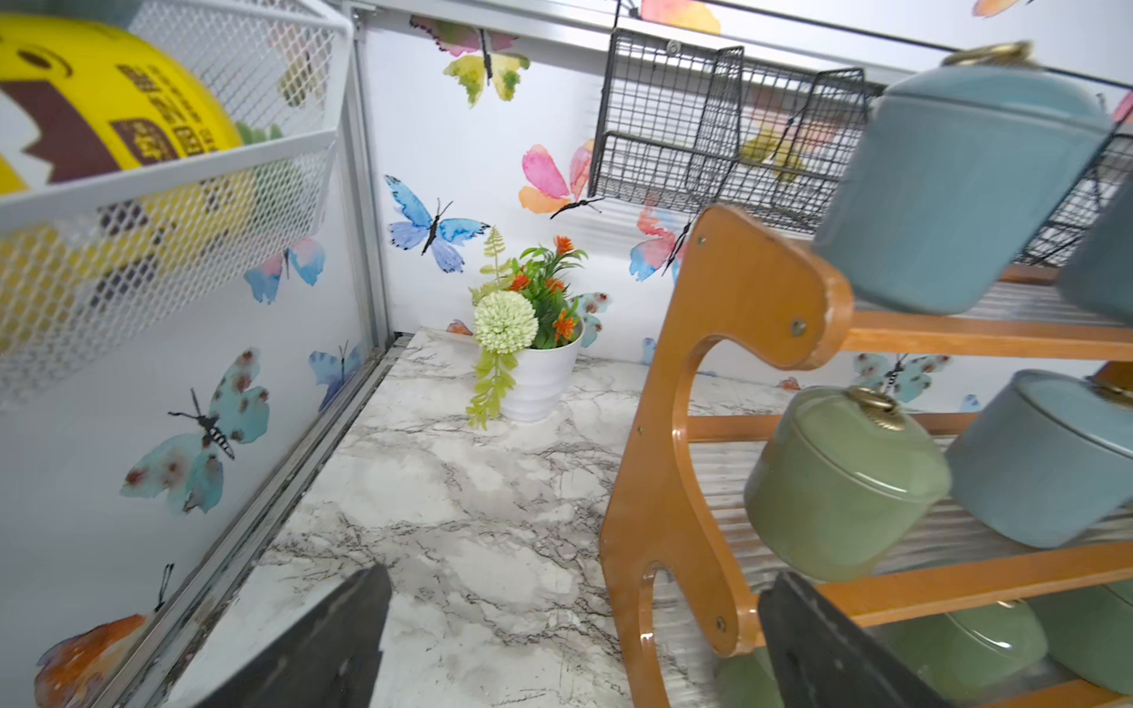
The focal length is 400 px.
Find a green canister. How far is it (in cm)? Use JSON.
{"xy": [851, 475], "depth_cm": 18.3}
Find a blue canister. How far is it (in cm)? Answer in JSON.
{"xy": [981, 141], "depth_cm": 14.4}
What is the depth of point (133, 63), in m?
0.128
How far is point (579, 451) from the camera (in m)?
0.474
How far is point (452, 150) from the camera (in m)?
0.485
